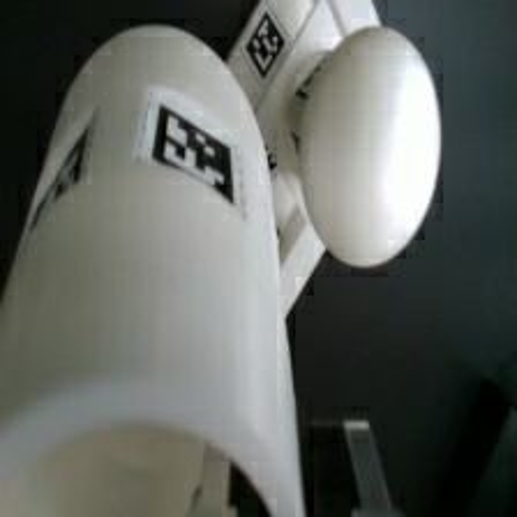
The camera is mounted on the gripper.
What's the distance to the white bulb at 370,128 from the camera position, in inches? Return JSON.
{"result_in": 5.5}
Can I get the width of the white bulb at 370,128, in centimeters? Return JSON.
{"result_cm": 5.4}
